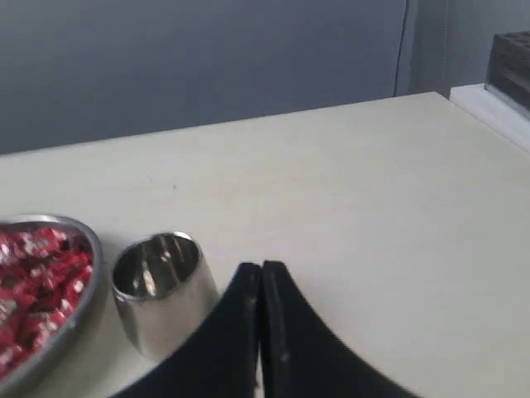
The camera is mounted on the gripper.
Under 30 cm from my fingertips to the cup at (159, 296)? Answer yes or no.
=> yes
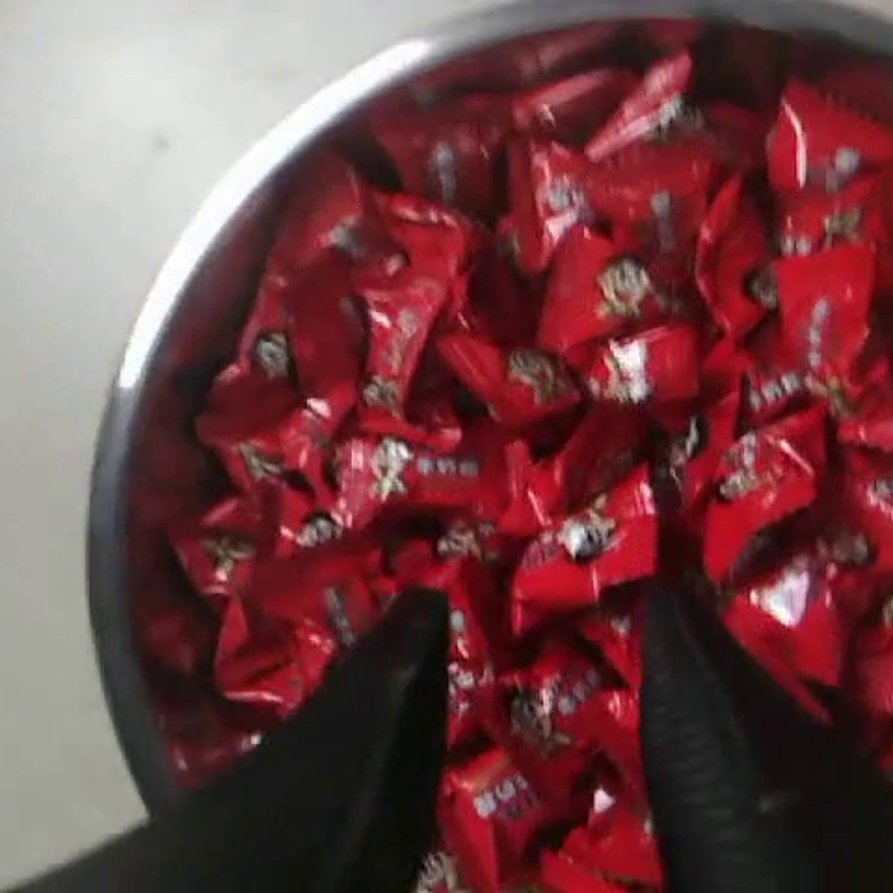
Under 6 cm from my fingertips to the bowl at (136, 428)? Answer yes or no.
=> no
